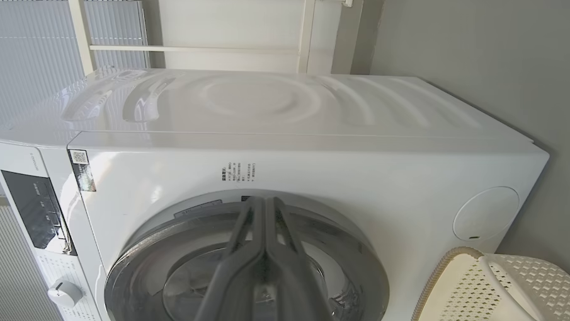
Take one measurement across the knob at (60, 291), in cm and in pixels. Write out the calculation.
Physical size ≈ 5.3 cm
Endpoints: (51, 285), (78, 302)
Apparent size = √((78 − 51)² + (302 − 285)²) = 32 px
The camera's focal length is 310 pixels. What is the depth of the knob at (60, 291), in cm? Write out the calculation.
Depth = focal length × physical size / apparent size = 310 × 5.3 / 32 = 51.3 cm
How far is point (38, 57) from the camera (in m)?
1.15
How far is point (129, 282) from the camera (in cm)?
45.0
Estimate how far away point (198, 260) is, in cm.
47.3
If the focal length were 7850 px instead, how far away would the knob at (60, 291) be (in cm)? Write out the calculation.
Depth = focal length × physical size / apparent size = 7850 × 5.3 / 32 = 1300.2 cm
